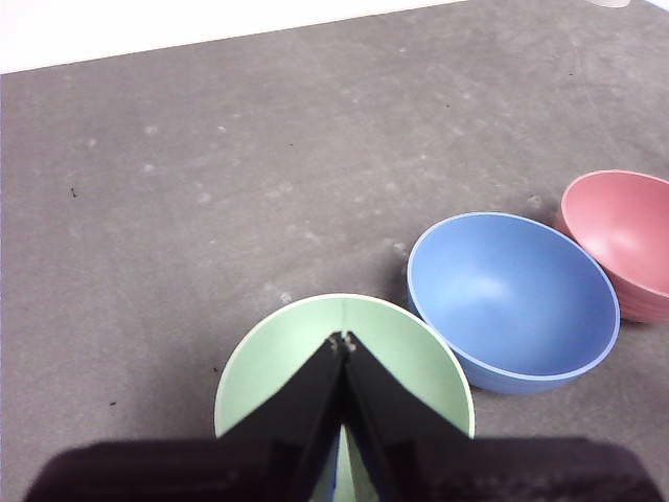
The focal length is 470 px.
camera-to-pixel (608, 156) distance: 58.9cm.
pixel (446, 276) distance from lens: 41.3cm.
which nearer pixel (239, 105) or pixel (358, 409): Pixel (358, 409).
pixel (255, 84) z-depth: 67.1cm.
